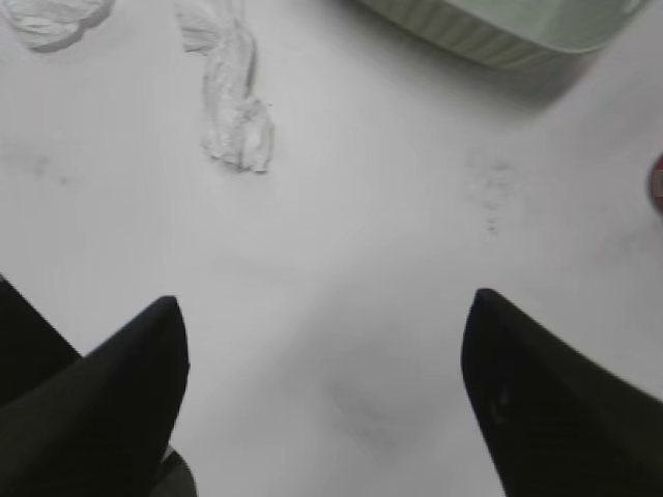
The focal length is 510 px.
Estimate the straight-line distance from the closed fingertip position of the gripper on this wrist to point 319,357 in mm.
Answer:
245

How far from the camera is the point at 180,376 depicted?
11.5cm

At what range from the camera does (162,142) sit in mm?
344

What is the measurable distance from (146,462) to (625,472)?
0.263 feet

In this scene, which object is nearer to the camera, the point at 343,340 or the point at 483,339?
the point at 483,339

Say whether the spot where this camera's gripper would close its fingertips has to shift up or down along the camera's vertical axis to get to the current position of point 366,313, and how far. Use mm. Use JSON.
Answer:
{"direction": "down", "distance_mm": 33}

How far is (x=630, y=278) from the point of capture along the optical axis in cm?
35.5

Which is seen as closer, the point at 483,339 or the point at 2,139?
the point at 483,339

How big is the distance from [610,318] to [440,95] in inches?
7.68

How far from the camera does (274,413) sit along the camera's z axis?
0.360 metres

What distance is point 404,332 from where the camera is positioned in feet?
1.169

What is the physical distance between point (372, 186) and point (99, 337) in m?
0.215

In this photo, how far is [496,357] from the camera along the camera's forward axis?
0.338 ft

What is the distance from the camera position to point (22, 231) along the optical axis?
13.72 inches

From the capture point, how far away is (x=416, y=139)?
34.5 centimetres

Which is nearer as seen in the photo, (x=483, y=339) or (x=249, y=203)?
(x=483, y=339)

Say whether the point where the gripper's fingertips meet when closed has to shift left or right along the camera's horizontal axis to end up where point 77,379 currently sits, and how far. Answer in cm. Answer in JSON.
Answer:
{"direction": "left", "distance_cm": 4.0}

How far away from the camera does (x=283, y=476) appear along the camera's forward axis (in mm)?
363

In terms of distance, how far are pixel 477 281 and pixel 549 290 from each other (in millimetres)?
51

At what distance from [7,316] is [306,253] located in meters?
0.210

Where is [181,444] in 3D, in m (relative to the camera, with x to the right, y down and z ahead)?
(-0.107, 0.151, 0.360)

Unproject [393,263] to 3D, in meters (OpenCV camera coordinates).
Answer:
(0.041, 0.023, 0.352)

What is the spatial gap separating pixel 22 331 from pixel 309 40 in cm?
28.0

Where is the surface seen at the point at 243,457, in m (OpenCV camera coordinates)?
(-0.063, 0.161, 0.362)

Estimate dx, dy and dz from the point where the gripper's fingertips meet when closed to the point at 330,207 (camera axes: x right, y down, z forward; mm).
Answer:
(-1, -41, 227)
